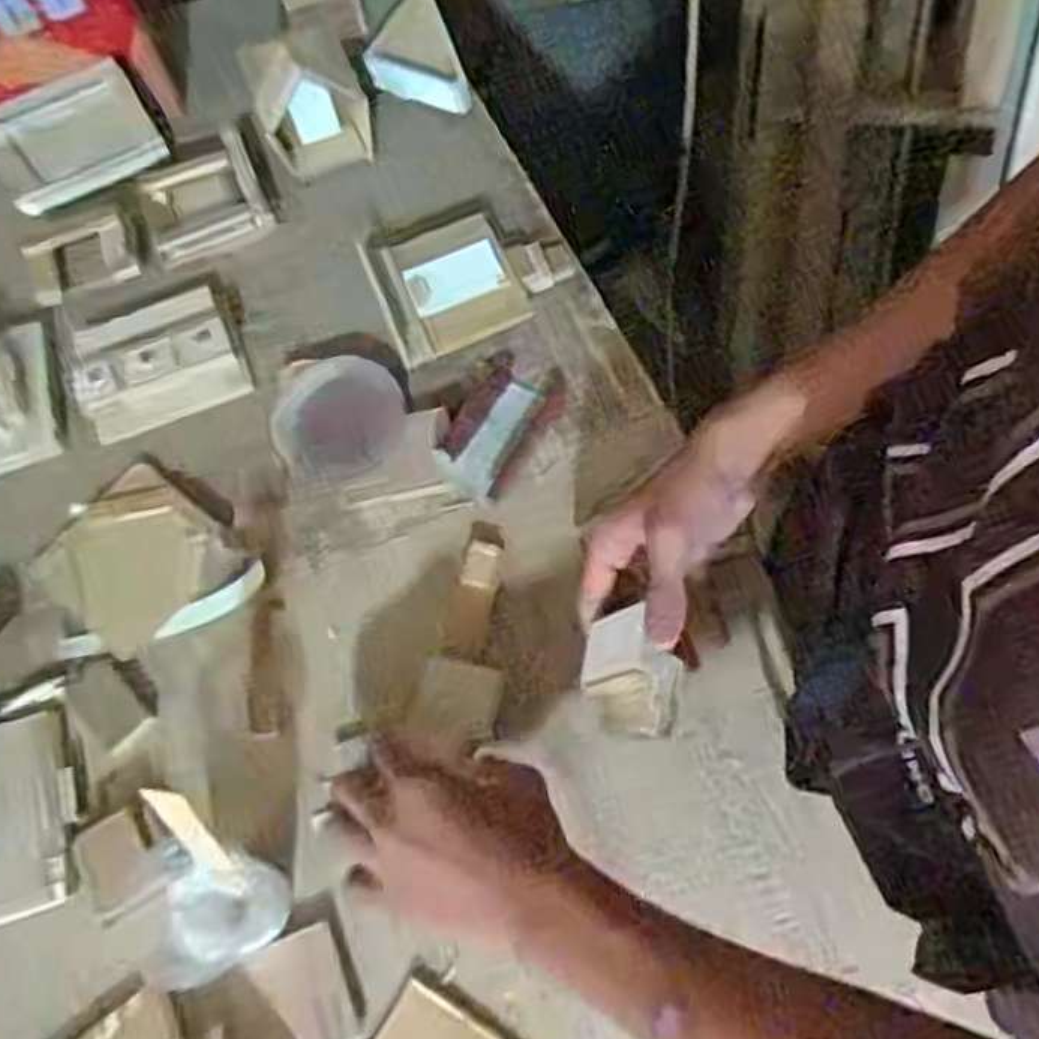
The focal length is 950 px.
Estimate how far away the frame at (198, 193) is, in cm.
77.9
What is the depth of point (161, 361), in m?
0.703
